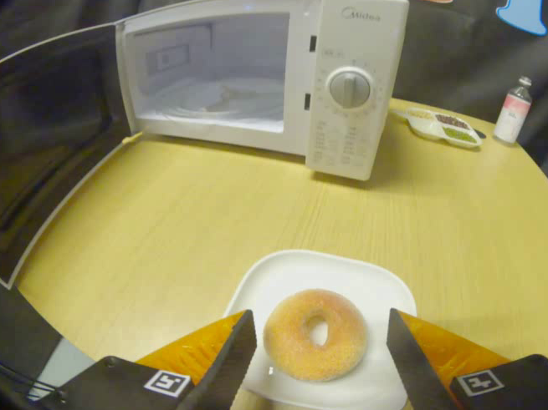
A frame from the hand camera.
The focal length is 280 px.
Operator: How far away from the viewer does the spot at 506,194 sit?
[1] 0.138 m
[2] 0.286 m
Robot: 2
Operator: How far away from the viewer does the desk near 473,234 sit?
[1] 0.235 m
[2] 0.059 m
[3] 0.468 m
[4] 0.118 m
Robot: 1
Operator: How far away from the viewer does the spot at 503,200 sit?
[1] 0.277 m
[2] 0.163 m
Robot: 1
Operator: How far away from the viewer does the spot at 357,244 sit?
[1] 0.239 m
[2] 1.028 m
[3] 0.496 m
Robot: 1
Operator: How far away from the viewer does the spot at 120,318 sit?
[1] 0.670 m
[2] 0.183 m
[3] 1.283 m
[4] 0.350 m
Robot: 2
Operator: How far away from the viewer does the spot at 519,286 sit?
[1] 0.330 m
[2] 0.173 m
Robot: 2
